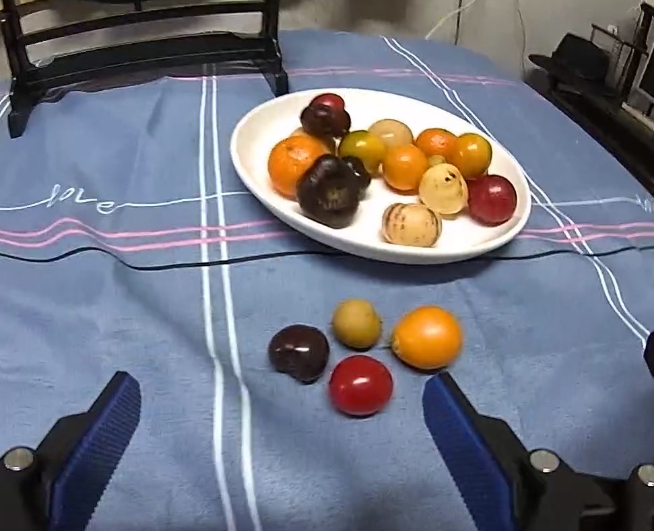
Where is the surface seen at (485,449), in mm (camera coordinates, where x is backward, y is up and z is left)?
(-82, -41, -36)

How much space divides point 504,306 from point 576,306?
68 mm

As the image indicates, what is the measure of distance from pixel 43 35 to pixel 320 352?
503 mm

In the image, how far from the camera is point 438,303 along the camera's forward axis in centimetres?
26.4

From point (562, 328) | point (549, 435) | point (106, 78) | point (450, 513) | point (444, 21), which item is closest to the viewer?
point (450, 513)

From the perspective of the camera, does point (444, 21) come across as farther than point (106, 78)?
Yes

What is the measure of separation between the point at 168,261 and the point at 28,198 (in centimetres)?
16.2

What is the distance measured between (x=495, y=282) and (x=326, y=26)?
41.70 inches

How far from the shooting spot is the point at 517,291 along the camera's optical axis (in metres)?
0.278

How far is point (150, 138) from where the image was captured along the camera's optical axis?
356 mm

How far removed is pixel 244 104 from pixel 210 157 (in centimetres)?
13.2

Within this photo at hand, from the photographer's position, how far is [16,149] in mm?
344

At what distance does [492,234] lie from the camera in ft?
0.994

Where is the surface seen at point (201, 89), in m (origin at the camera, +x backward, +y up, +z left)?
(-0.464, 0.219, 0.151)

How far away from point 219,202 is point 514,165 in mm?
265

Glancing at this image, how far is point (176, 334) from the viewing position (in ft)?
0.719

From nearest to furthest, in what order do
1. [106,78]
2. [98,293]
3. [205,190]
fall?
1. [98,293]
2. [205,190]
3. [106,78]

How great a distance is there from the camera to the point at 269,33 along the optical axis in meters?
0.473

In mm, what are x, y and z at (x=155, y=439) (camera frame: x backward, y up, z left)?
(-174, -85, 81)

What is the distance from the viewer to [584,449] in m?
0.194

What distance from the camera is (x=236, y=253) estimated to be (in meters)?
0.273

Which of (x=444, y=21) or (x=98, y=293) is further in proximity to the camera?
(x=444, y=21)

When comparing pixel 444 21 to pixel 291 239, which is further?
pixel 444 21
